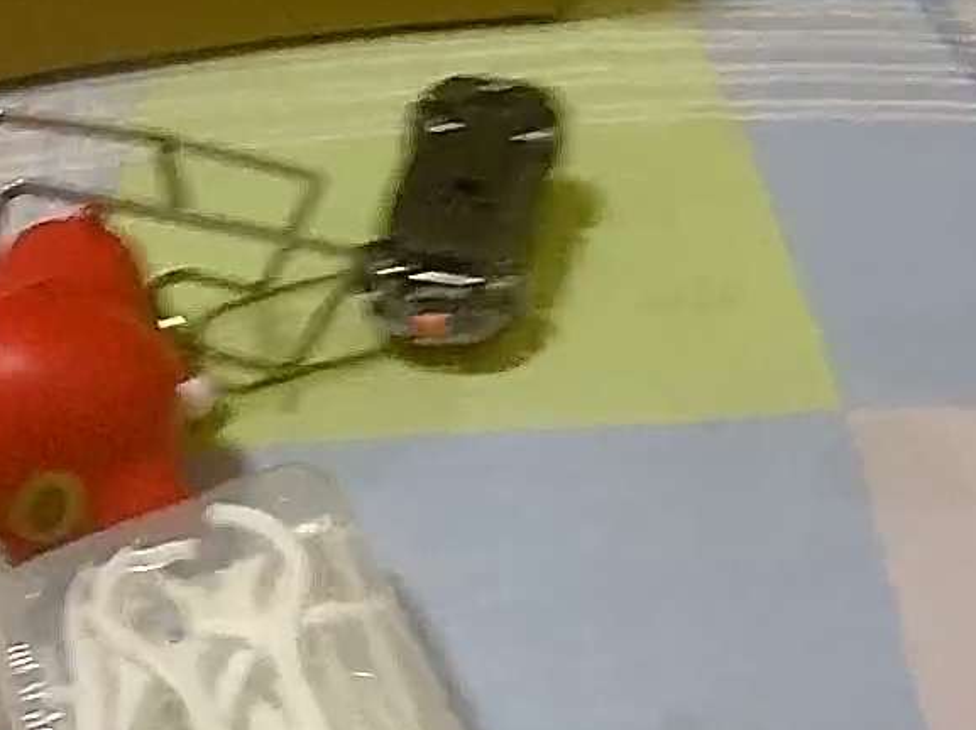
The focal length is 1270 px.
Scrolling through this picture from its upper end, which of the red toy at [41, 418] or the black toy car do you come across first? The black toy car
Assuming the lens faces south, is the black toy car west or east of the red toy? West
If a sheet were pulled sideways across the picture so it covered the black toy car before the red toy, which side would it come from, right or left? Right
